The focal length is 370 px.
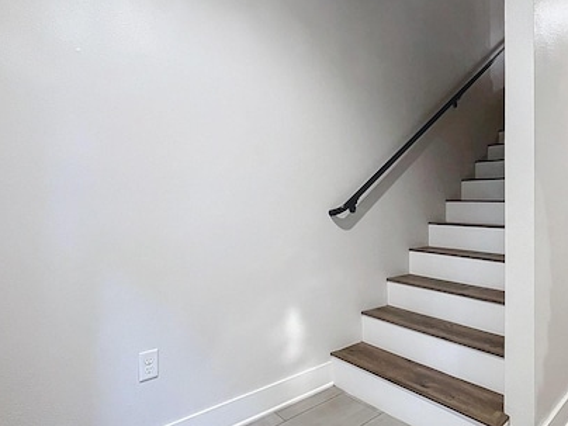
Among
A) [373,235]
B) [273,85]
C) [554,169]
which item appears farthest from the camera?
[373,235]

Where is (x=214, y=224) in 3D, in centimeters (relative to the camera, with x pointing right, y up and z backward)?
(-29, -5, -175)

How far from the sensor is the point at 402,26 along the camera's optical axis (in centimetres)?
246

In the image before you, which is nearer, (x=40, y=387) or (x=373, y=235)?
(x=40, y=387)

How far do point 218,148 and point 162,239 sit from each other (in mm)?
464

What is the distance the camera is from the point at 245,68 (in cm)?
180

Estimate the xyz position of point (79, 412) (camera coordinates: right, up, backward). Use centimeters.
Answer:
(-71, -71, -150)

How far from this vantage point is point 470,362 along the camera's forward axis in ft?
5.44

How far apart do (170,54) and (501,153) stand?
291 centimetres

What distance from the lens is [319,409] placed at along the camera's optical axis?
1918mm

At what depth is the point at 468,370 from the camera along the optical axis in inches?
65.8

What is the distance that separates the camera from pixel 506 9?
132 cm

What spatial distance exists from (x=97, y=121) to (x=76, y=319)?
2.36 feet

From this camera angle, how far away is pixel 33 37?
138 centimetres

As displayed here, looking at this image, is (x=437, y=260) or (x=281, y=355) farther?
(x=437, y=260)

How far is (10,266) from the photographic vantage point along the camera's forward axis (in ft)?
4.54

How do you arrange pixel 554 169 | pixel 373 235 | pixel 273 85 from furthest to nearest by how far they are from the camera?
pixel 373 235, pixel 273 85, pixel 554 169

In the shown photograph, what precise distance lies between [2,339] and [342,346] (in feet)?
5.03

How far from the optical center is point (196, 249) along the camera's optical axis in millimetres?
1714

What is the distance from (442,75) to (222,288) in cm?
232

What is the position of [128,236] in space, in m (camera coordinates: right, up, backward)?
(-0.58, -0.09, -1.56)

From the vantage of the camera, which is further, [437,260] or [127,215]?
[437,260]

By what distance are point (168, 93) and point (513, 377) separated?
6.01 feet
